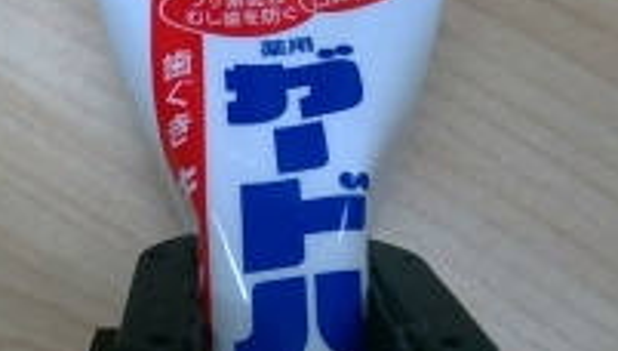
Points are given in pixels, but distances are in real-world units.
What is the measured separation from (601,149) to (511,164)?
0.02 m

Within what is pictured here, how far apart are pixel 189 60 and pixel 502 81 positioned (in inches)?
2.71

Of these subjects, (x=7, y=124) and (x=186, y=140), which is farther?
(x=7, y=124)

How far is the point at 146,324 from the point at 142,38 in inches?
1.64

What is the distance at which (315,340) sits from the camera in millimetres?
83

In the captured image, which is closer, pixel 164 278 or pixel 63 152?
pixel 164 278

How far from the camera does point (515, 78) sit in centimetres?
13.6

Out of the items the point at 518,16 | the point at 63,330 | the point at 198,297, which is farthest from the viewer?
the point at 518,16

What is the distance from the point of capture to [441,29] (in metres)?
0.14

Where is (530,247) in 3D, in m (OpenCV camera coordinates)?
(0.041, 0.014, 0.130)

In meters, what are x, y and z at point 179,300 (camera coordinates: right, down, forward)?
(-0.016, 0.015, 0.079)

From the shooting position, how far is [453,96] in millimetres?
134

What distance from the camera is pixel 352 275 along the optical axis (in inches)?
3.41

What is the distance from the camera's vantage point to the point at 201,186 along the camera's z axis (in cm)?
8.7

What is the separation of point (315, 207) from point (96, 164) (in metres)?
0.06

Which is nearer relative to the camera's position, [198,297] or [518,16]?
[198,297]

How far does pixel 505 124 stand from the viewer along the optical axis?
0.13 m

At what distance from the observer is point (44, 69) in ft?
0.42

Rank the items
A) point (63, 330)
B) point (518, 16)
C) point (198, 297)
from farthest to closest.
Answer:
point (518, 16) → point (63, 330) → point (198, 297)

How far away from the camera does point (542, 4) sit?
5.50 inches

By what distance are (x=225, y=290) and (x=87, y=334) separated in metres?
0.05

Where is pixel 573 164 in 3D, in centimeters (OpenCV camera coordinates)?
(4.9, -0.2, 13.4)
